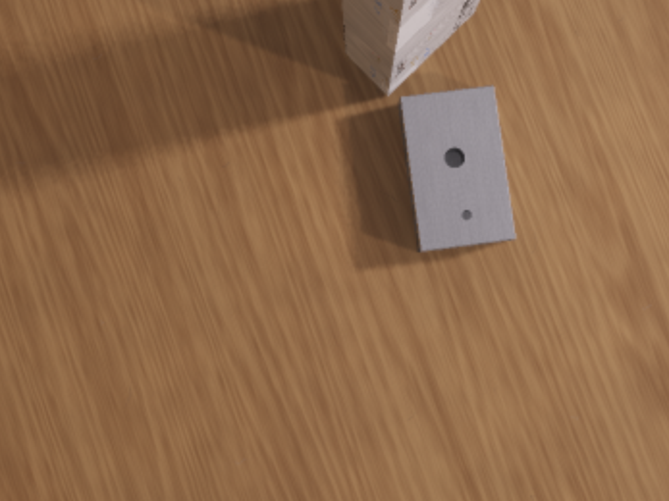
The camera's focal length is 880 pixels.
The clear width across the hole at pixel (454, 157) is 9 millimeters.
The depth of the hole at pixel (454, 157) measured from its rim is 11 millimeters.
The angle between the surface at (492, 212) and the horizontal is 0 degrees.
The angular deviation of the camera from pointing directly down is 2 degrees.
